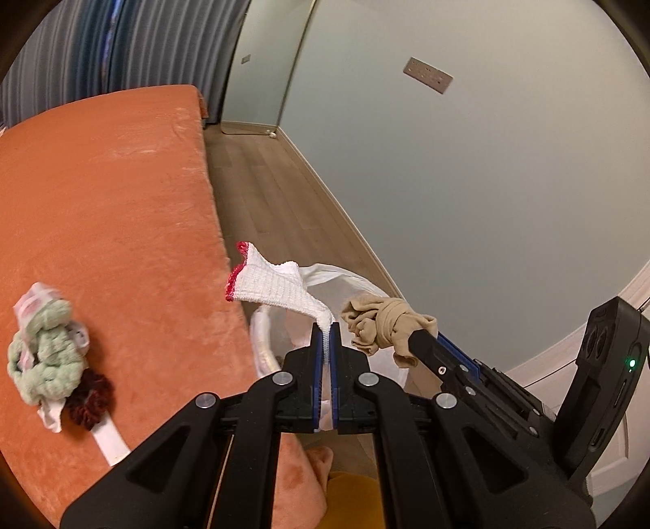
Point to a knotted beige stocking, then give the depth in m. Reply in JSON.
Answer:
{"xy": [378, 322], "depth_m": 0.190}

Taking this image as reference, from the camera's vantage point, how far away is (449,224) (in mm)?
869

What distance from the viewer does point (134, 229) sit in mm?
362

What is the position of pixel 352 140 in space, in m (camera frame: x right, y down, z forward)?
(0.137, -0.658, 1.212)

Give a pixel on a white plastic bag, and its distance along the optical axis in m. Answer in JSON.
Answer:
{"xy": [349, 285], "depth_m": 0.446}

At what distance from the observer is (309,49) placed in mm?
1325

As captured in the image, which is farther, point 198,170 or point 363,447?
point 363,447

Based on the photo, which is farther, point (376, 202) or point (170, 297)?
point (376, 202)

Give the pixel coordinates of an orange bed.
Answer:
[114,195]

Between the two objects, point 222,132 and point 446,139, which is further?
point 222,132

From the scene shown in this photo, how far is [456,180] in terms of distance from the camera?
2.633 ft

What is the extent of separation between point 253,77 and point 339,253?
4.954ft

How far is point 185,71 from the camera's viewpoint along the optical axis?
1.151 meters

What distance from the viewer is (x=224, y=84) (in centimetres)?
138.0

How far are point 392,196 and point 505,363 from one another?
2.839 feet

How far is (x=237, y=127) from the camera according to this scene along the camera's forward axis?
171.1 cm

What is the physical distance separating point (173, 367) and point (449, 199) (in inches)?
38.09

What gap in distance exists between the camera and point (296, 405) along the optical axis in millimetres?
72

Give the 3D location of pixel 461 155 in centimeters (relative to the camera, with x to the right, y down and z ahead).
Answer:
(49.8, -39.9, 75.9)

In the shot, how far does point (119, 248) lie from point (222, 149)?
1.432 m

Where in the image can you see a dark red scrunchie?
(89, 397)
